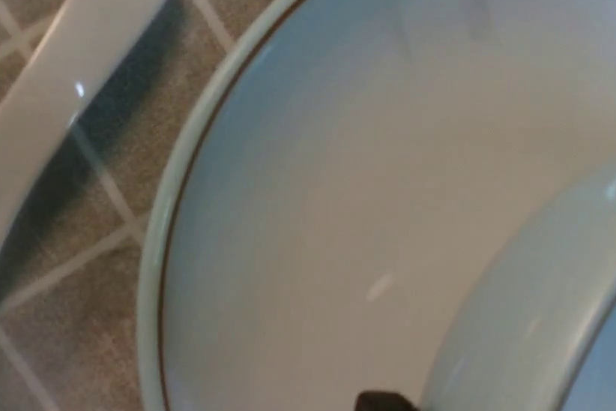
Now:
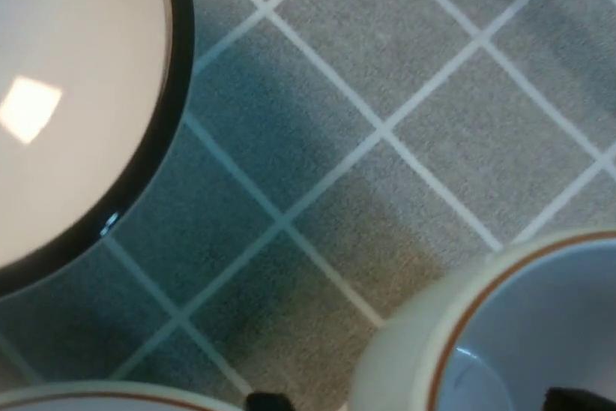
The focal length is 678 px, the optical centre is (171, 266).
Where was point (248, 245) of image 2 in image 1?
out of view
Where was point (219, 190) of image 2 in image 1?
out of view
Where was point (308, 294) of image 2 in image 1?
out of view
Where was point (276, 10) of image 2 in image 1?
out of view
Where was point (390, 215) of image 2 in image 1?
out of view
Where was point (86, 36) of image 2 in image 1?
out of view
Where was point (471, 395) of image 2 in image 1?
out of view
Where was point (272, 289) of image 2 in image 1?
out of view
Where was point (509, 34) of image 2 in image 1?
out of view
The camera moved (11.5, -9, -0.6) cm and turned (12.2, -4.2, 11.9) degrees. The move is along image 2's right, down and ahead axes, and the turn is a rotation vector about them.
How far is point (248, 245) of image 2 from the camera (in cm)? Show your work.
In image 1: out of view, so can't triangulate
Depth by eye: about 18.9 cm
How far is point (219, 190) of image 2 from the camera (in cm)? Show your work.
In image 1: out of view, so can't triangulate
Depth by eye: about 19.0 cm
